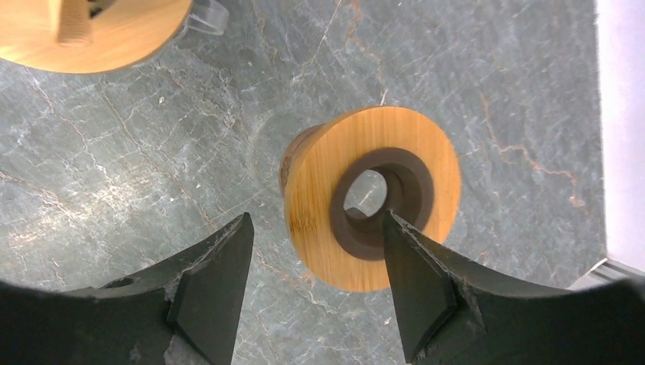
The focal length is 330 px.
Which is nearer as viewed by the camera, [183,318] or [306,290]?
[183,318]

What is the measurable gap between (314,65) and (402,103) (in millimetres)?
98

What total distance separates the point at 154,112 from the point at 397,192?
193mm

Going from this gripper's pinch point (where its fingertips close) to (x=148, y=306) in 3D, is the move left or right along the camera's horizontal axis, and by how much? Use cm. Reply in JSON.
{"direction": "left", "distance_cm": 3.0}

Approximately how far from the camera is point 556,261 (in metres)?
0.475

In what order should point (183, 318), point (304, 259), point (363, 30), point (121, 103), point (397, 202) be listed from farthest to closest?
point (363, 30), point (121, 103), point (397, 202), point (304, 259), point (183, 318)

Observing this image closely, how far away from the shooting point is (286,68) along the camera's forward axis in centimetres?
27.8

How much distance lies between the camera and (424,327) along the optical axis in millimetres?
90

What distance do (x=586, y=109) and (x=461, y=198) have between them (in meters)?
0.213

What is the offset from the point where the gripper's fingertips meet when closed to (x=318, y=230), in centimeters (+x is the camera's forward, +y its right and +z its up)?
(1.1, 0.0, -0.6)

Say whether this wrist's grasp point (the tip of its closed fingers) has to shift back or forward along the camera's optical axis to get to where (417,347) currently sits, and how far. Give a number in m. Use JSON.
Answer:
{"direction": "back", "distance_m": 0.053}

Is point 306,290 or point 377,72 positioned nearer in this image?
point 377,72

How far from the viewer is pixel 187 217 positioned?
11.03 inches

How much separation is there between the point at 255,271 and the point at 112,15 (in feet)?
0.765

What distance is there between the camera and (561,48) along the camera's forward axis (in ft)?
1.238

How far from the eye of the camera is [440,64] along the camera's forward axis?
1.076 ft

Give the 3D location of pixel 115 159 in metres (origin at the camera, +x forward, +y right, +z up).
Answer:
(0.251, -0.158, 0.019)

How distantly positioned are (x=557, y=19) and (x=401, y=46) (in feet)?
0.675

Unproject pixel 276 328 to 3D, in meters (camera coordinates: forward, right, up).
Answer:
(0.338, -0.046, -0.150)

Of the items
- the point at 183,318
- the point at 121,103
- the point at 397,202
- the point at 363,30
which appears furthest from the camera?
the point at 363,30

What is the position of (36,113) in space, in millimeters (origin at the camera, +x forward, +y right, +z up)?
(228, -199, 49)

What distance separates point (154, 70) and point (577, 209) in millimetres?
548

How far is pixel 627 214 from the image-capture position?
0.480 m

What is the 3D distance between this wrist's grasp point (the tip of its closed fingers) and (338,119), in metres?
0.049

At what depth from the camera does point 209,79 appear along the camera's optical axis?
0.260 m

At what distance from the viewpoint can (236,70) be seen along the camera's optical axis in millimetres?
265

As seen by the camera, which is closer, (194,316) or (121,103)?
(194,316)
